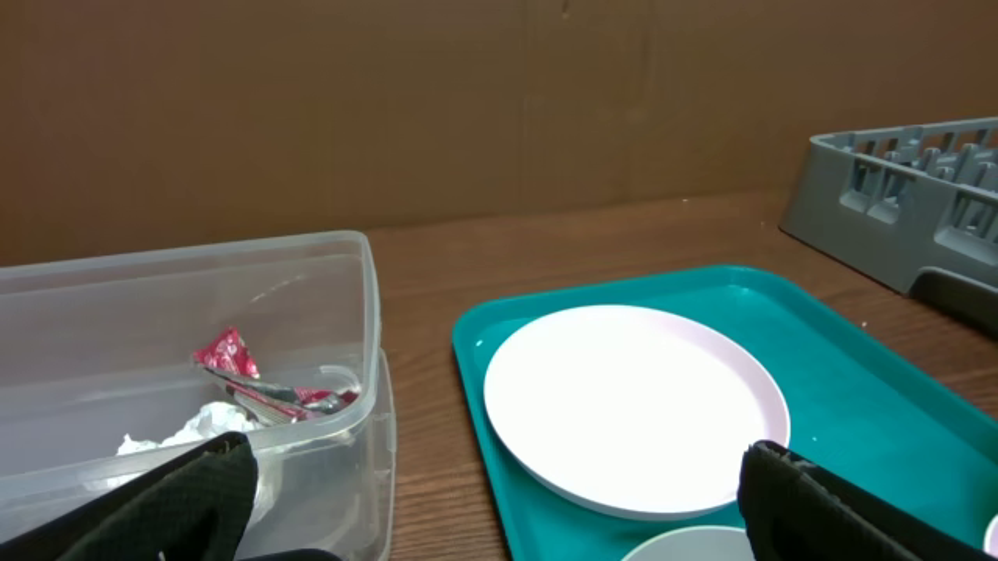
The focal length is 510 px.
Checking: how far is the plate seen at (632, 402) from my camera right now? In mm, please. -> Somewhere near 337 millimeters.
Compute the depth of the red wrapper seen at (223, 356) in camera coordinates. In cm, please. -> Looks like 32.7 centimeters.
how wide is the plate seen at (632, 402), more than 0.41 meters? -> no
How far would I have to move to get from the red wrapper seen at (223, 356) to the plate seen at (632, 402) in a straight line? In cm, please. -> About 26.9 centimeters apart.
